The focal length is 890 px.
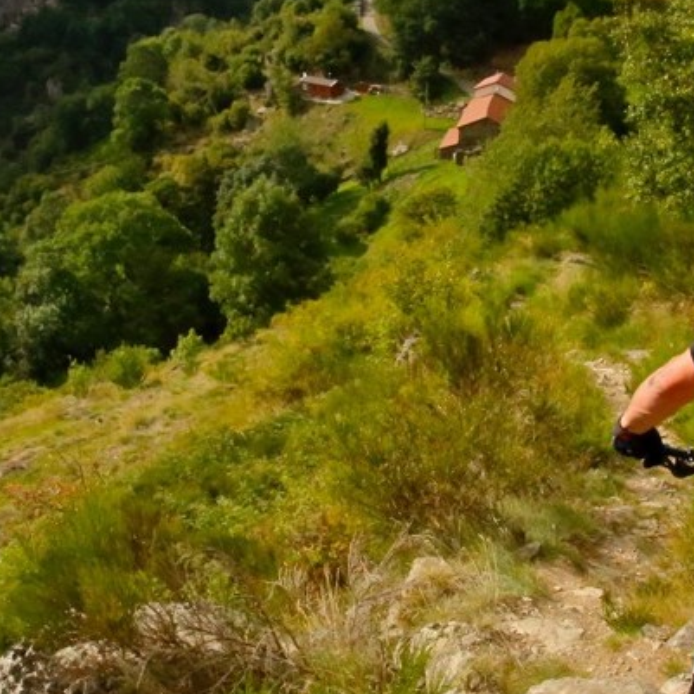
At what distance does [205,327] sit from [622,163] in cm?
3627

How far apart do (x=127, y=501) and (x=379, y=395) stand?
6.65 ft

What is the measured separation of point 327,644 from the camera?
434 cm

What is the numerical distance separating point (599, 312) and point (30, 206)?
7365cm

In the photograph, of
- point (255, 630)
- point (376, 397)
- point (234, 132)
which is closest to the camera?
point (255, 630)

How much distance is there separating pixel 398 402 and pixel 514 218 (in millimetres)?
9865

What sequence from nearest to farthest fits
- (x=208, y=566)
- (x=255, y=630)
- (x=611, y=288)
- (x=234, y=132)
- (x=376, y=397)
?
(x=255, y=630) → (x=208, y=566) → (x=376, y=397) → (x=611, y=288) → (x=234, y=132)

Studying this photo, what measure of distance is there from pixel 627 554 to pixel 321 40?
70.5 m

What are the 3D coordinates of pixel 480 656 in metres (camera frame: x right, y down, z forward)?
(0.66, 1.52, 4.46)

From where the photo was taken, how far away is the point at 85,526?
5393mm

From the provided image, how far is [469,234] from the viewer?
1606 centimetres

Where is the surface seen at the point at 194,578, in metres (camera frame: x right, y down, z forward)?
(-0.89, 1.35, 5.31)

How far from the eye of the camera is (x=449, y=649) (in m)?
4.60

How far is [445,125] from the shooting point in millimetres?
56544

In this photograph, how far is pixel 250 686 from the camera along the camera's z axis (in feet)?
13.6

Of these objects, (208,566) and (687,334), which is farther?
(687,334)

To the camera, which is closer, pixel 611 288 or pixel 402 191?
pixel 611 288

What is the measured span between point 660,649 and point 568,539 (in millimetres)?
1210

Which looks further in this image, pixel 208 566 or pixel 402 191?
pixel 402 191

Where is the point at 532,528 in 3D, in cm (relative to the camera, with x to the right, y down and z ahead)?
(118, 115, 569)

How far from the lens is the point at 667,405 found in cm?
292

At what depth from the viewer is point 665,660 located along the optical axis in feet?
14.4

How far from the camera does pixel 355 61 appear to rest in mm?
70734
